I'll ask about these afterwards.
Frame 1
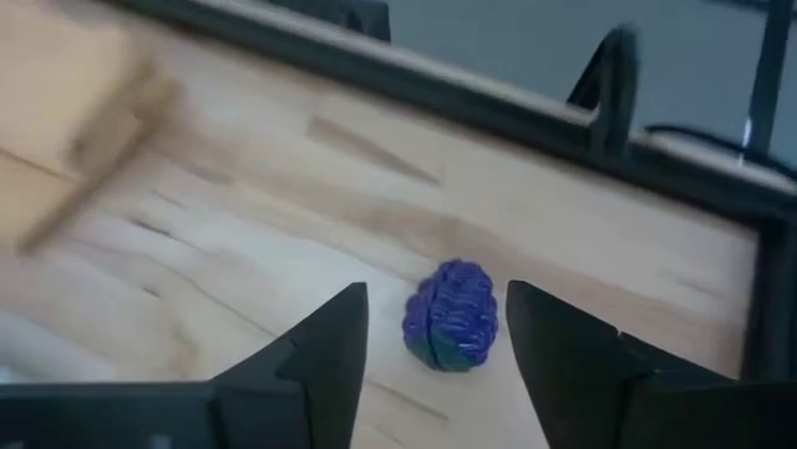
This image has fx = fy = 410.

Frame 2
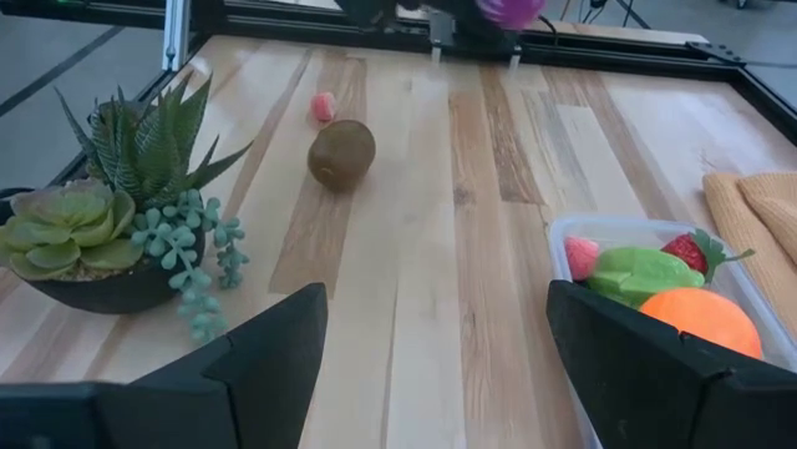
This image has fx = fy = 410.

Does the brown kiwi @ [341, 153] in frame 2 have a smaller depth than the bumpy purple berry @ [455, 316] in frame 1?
no
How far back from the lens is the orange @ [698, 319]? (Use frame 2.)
7.7 in
